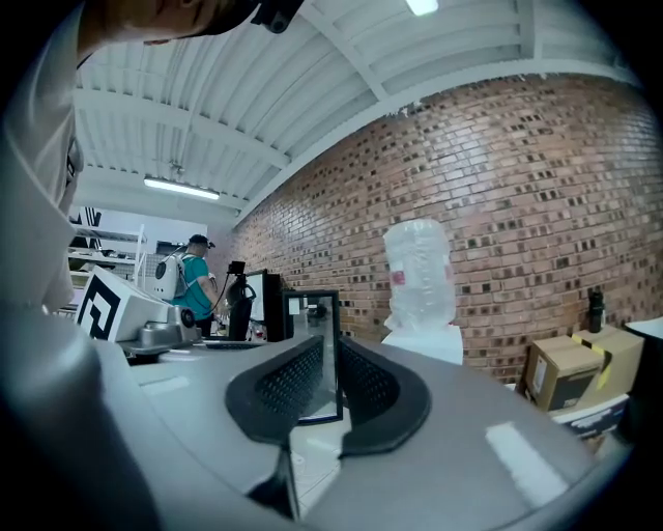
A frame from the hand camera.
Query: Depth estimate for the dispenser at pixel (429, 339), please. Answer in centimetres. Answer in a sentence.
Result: In camera coordinates, the dispenser at pixel (429, 339) has a depth of 46.7 cm.
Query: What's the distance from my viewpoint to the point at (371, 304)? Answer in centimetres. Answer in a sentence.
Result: Measured from the camera, the point at (371, 304) is 101.7 cm away.
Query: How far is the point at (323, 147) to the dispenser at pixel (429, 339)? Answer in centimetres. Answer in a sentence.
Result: The distance separating the point at (323, 147) and the dispenser at pixel (429, 339) is roughly 182.5 cm.
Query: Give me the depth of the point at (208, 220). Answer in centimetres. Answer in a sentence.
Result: The range from the camera to the point at (208, 220) is 268.9 cm.
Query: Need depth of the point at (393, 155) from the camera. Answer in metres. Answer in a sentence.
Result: The range from the camera to the point at (393, 155) is 0.964 m.
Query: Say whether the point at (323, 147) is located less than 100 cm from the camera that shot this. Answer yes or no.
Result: no
